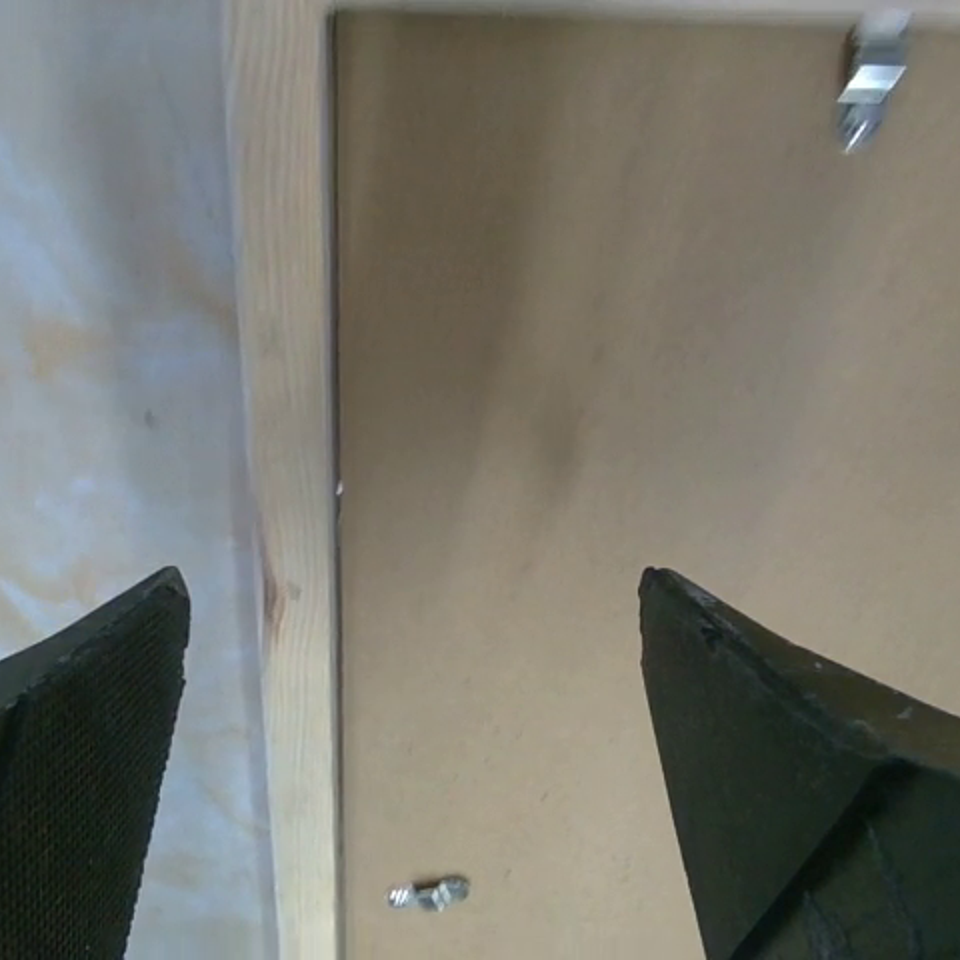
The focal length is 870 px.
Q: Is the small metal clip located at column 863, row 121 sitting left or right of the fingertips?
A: Right
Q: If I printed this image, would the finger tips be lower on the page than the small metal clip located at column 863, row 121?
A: Yes
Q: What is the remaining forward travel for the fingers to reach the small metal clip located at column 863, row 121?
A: 5.2 centimetres
